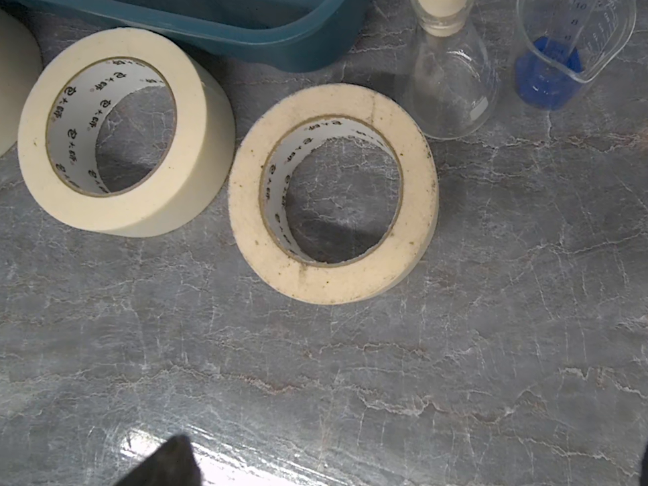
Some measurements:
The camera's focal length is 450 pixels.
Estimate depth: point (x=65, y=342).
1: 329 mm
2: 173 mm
1: 329 mm
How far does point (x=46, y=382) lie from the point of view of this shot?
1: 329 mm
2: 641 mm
1: 329 mm
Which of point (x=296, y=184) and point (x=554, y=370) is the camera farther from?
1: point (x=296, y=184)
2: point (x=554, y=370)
1: point (x=296, y=184)
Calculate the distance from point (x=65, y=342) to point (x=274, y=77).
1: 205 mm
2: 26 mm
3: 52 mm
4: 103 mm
1: 205 mm
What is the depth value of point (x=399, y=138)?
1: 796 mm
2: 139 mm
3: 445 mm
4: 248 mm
4: 248 mm
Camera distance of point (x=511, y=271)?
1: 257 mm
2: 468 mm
1: 257 mm
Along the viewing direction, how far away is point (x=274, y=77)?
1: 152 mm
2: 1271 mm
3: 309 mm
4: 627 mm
3: 309 mm
